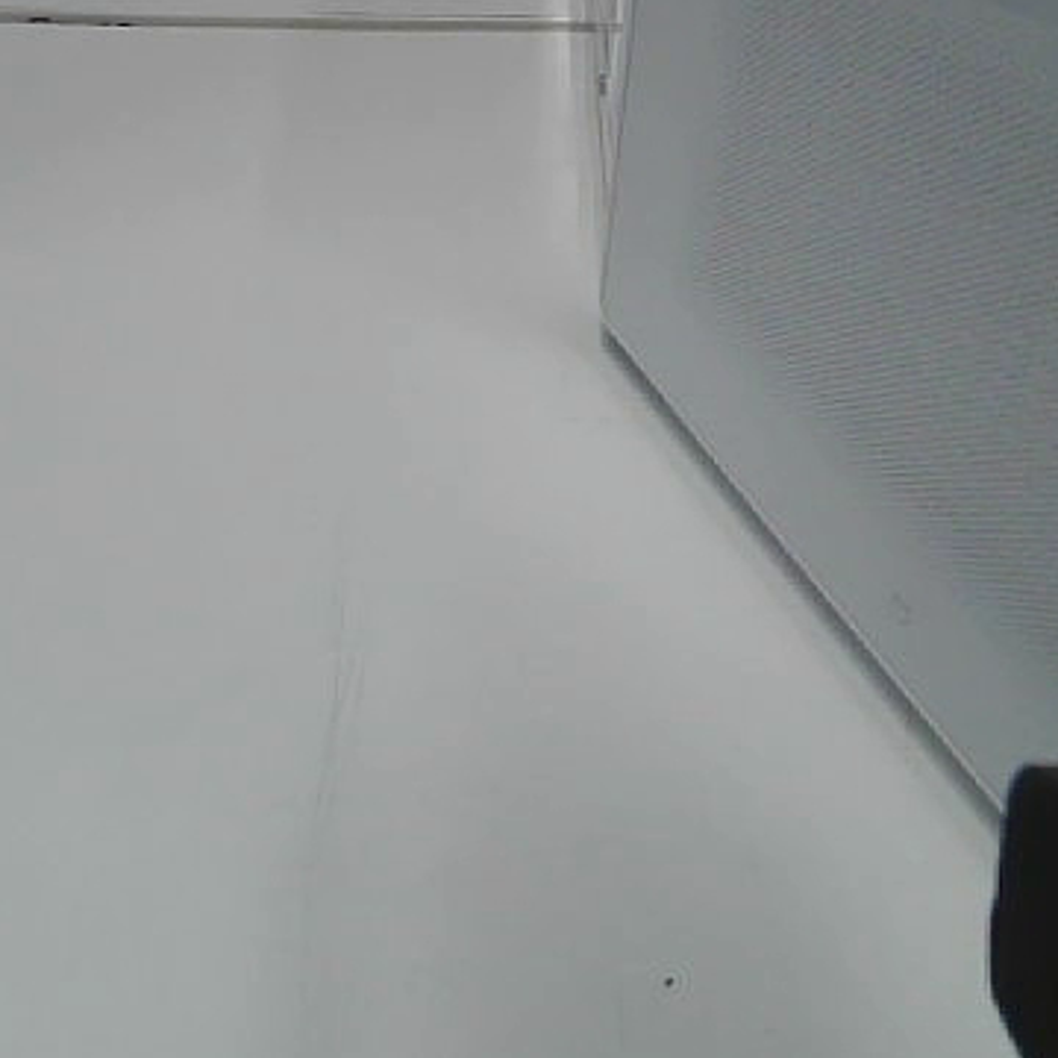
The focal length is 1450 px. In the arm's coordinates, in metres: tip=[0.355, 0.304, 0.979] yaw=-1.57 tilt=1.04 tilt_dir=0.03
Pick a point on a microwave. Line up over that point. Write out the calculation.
Microwave: pixel (1021, 342)
Where the gripper would land: below the picture
Gap right in the picture ≈ 0.135 m
Gap up in the picture ≈ 0.200 m
Picture right, in the arm's axes = (cos(yaw), sin(yaw)) = (cos(-1.57), sin(-1.57)) = (0.001, -1.000)
Picture up, in the arm's axes = (-sin(yaw), cos(yaw)) = (1.000, 0.001)
Move = gap right × picture right + gap up × picture up = 0.135 × (0.001, -1.000) + 0.200 × (1.000, 0.001) = (0.200, -0.135) m
New position = tip + move = (0.355, 0.304) + (0.200, -0.135) = (0.555, 0.169) m
Length of the move = √(0.200² + (-0.135)²) = 0.241 m
Lined up to begin with (within 0.02 m)? 0.241 ≥ 0.02, so no
